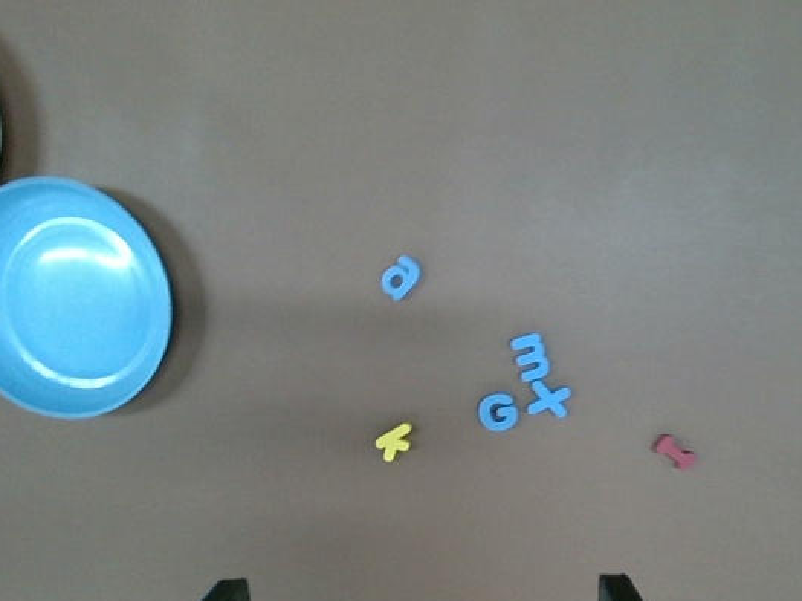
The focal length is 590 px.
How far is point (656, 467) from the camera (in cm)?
49.0
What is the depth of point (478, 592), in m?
0.52
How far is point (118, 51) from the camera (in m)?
0.47
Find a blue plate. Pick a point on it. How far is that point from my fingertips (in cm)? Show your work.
Where the fingertips would meet: at (425, 584), depth: about 16.4 cm
Blue plate: at (72, 302), depth: about 50.6 cm
Ahead = object depth - fingertip depth = 50.6 - 16.4 = 34.2 cm
Right of the fingertips: about -32.8 cm
Down from the fingertips: about -11.8 cm
Total distance = sqrt(ahead^2 + right^2 + down^2) = sqrt(34.2^2 + (-32.8)^2 + (-11.8)^2) = 48.8 cm
